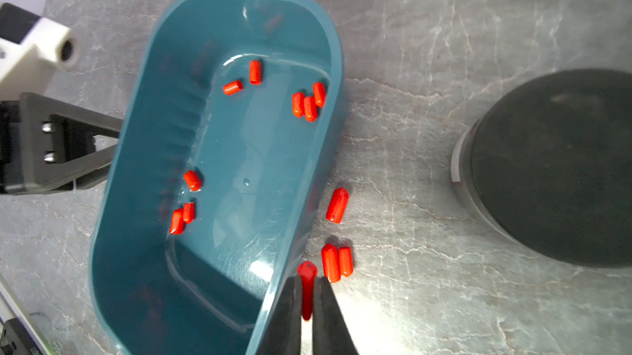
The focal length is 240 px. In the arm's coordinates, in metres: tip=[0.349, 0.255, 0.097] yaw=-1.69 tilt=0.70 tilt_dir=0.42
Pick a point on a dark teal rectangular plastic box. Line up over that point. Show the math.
Dark teal rectangular plastic box: at (139, 156)
Going straight down, the gripper lands at: (305, 293)
Gap right in the picture: about -0.167 m
Gap up in the picture: about 0.063 m
Picture right, in the arm's axes = (cos(yaw), sin(yaw)) = (cos(-1.69), sin(-1.69)) = (-0.119, -0.993)
Picture up, in the arm's axes = (-sin(yaw), cos(yaw)) = (0.993, -0.119)
Move = gap right * picture right + gap up * picture up = -0.167 * (-0.119, -0.993) + 0.063 * (0.993, -0.119) = (0.082, 0.158) m
Target = tip + move = (0.349, 0.255) + (0.082, 0.158) = (0.431, 0.413) m
Distance to move = sqrt(0.082^2 + 0.158^2) = 0.178 m
Lined up to begin with (within 0.02 m)? 0.178 >= 0.02, so no
